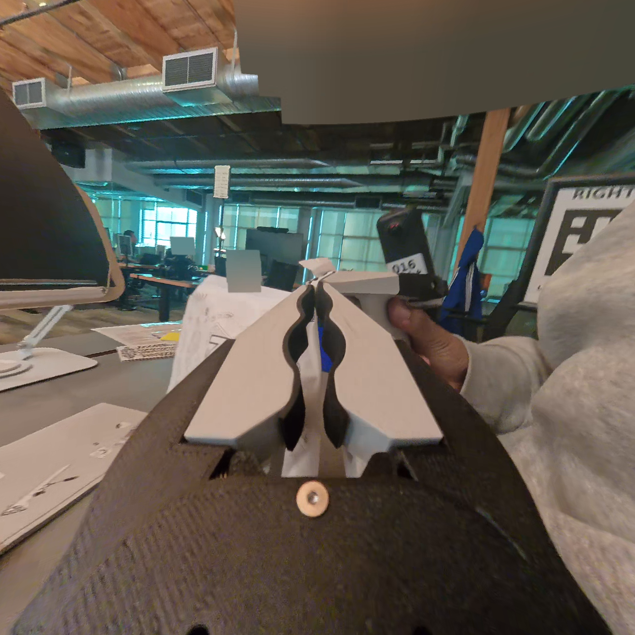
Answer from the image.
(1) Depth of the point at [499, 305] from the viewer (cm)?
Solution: 176.0 cm.
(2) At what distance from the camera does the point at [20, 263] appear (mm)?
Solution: 375 mm.
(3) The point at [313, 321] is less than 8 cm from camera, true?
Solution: No.
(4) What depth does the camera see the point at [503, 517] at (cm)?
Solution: 5.1 cm.
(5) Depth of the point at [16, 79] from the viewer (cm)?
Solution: 387.4 cm.
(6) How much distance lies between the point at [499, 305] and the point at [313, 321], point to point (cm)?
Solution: 201.9 cm.
